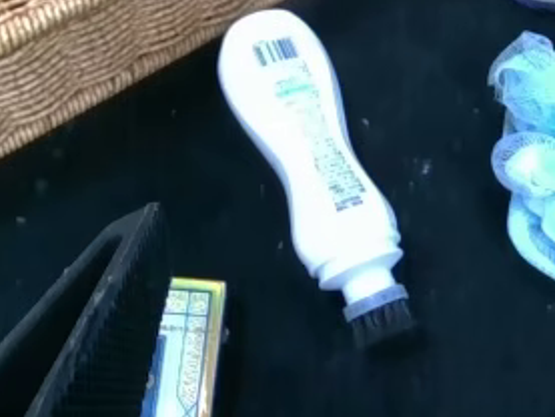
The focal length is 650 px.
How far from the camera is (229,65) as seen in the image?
11.00 inches

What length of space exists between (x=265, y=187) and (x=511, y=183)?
0.356ft

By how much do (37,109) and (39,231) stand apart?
5.0 centimetres

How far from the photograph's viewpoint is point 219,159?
29.8cm

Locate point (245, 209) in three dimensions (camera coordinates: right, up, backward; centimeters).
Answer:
(-1.3, -0.1, -29.0)

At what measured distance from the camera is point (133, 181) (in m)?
0.293

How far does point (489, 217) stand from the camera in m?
0.292

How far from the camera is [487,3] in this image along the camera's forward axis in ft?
1.105

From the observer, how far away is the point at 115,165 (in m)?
0.295

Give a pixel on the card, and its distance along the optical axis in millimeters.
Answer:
(171,411), 239 millimeters

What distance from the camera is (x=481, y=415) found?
0.259 meters

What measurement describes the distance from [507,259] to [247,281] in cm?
11.8

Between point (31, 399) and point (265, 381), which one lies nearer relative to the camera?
point (31, 399)

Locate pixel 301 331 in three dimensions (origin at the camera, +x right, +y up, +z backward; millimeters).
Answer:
(11, -52, -270)

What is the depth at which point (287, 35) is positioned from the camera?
0.281 meters

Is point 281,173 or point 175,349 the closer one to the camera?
point 175,349

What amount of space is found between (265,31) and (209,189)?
72 mm

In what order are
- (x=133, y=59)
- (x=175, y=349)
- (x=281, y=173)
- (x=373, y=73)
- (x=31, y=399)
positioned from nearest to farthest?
(x=31, y=399) → (x=175, y=349) → (x=281, y=173) → (x=133, y=59) → (x=373, y=73)
